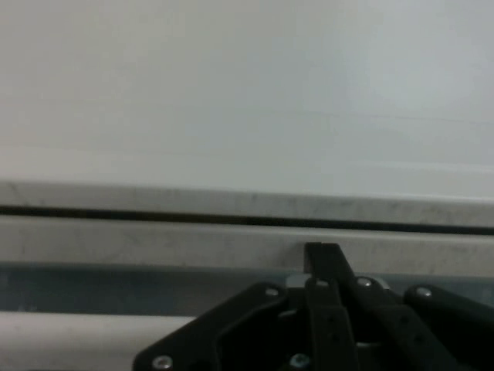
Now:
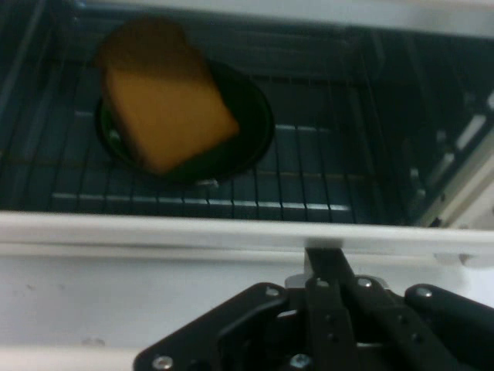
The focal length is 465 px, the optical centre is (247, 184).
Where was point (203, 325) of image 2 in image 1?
on the gripper
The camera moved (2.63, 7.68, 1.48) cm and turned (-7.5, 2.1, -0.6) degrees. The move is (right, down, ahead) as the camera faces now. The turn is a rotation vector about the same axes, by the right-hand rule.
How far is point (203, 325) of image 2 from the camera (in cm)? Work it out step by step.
Match in image 1: it moves with the camera, so can't triangulate
Depth by eye ≈ 11.8 cm
